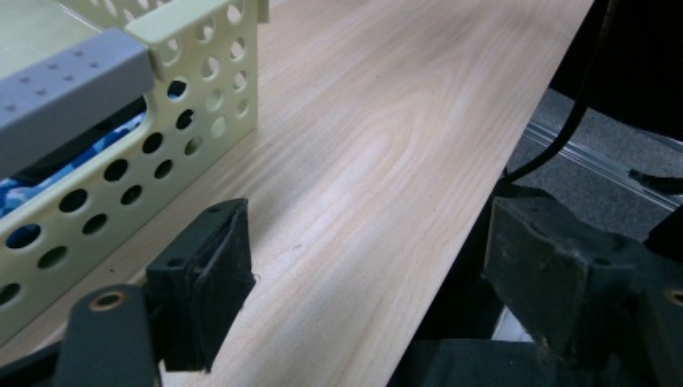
**Question:** Quick one: the surface at [611, 315] nearer the lens than the surface at [467, 168]? (Y/N)
**Answer:** Y.

**Question:** What is the distance between the camera and the surface at [23, 110] in centimeters? Tell me briefly.
**Answer:** Approximately 6.9 cm.

**Question:** Is the surface at [630, 126] less than 80 cm from the camera? (Y/N)
**Answer:** N.

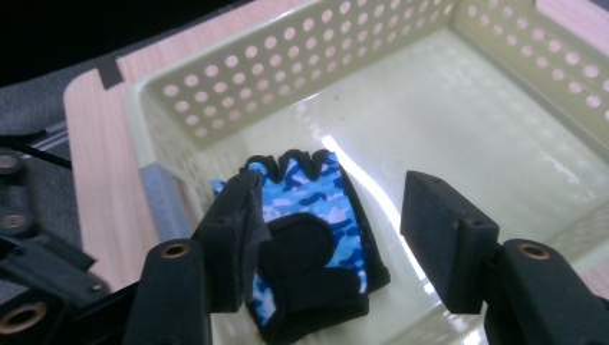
**Question:** Quick one: the surface at [157, 114] nearer the lens than the surface at [562, 263]? (Y/N)
**Answer:** N.

**Question:** What is the distance between the camera and the surface at [401, 26] in centimeters? Tell me briefly.
**Answer:** Approximately 26.5 cm.

**Question:** Is the surface at [374, 239] less than 8 cm from the camera? (Y/N)
**Answer:** N.

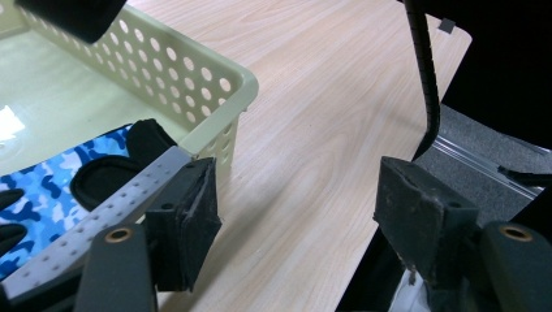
**Question:** Quick one: the surface at [29, 226] nearer the lens than the surface at [423, 191]? (Y/N)
**Answer:** N.

**Question:** What is the distance between the camera and the surface at [335, 176] in centimeters? Tell me briefly.
**Answer:** Approximately 23.6 cm.

**Question:** Is the surface at [152, 215] less than 3 cm from the camera? (Y/N)
**Answer:** N.

